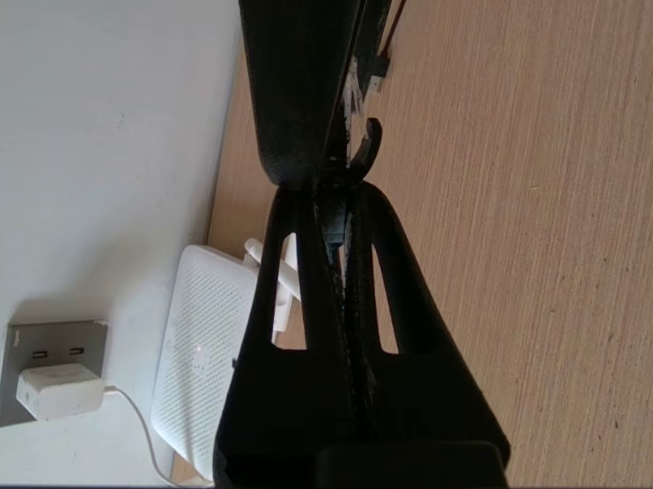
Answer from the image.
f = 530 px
**Question:** From this photo, how wide is the adapter? A rough figure will do. Tell me briefly.
**Answer:** 4 centimetres, roughly.

**Question:** Tell me the distance between the camera and the router. A rough figure will do. Answer in a sentence.
**Answer:** The router sits about 49 centimetres away.

**Question:** What distance is the wall socket from the camera at? A rough figure will do. Answer in a sentence.
**Answer:** I'd estimate 43 centimetres.

